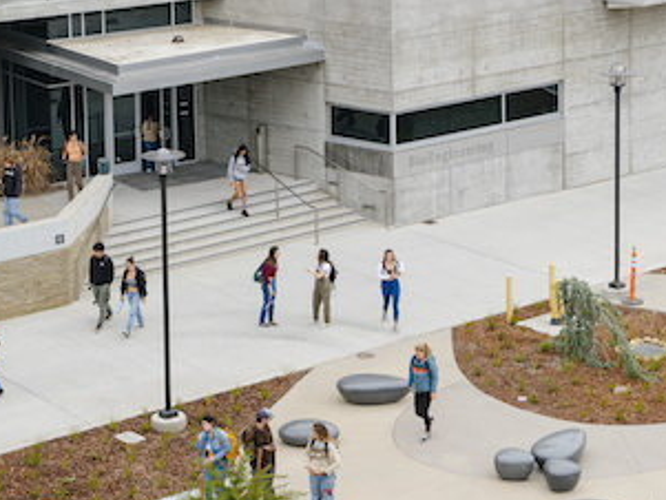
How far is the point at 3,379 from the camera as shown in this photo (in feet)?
97.5

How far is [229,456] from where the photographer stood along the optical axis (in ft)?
75.9

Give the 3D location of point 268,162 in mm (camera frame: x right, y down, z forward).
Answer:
(-1370, -1871, 39983)

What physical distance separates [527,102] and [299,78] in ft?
16.1

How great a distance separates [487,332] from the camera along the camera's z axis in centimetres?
3140

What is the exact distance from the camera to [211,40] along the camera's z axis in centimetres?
3859

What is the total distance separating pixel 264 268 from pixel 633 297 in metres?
6.74

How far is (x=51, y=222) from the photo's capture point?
33.0m

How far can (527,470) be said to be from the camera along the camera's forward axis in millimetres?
25206

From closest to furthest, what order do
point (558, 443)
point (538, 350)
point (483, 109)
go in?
point (558, 443)
point (538, 350)
point (483, 109)

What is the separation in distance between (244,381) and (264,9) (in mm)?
12473

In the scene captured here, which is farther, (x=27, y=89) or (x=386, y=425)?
(x=27, y=89)

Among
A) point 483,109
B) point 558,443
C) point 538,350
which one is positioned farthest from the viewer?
point 483,109

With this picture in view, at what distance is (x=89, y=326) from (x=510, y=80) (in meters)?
11.5

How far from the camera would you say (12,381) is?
97.1 feet

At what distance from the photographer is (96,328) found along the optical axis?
31921mm

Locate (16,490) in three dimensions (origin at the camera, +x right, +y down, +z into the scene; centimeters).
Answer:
(-426, 324, 2538)

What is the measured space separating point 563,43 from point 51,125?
10982 millimetres

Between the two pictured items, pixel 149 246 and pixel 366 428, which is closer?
pixel 366 428

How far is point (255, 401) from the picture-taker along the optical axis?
28454 millimetres

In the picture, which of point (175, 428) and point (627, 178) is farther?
point (627, 178)

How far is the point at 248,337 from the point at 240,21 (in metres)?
10.7

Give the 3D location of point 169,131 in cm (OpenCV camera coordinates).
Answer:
(-356, -258, 4077)
